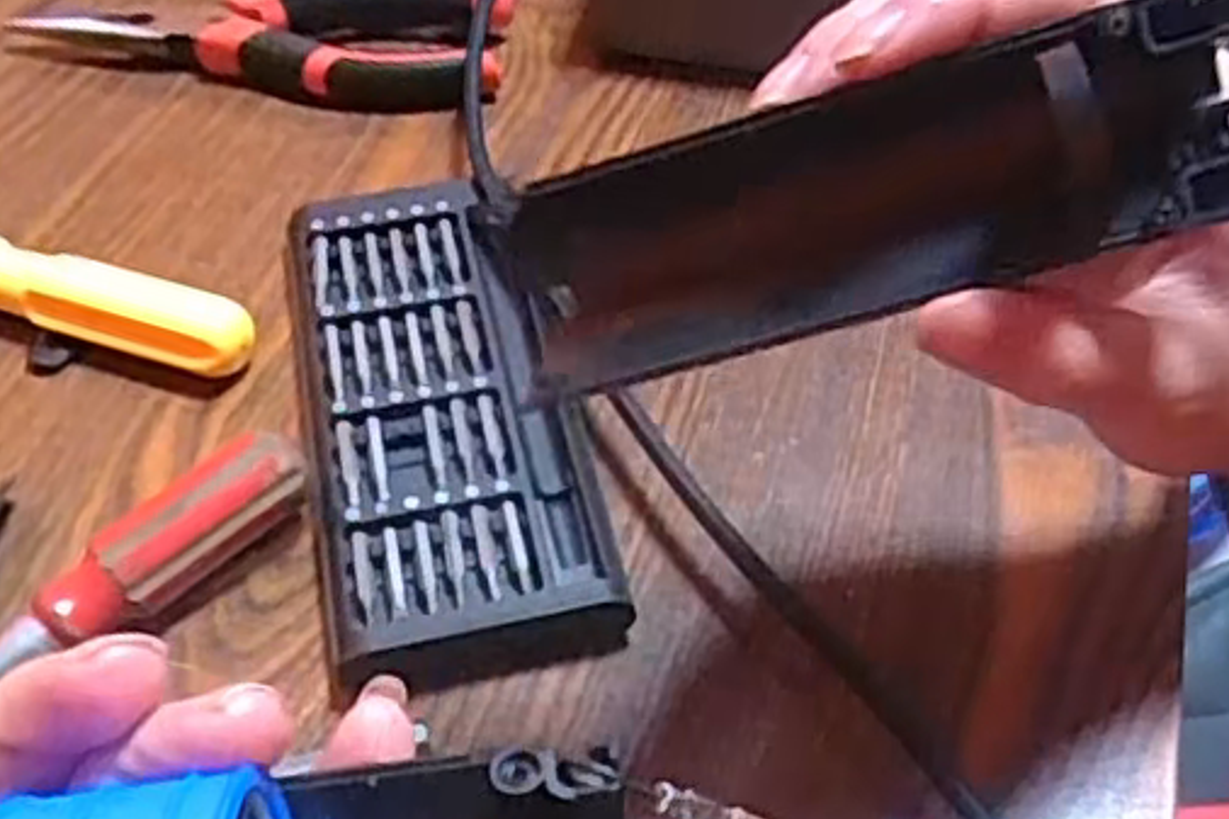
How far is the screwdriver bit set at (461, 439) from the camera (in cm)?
34.9
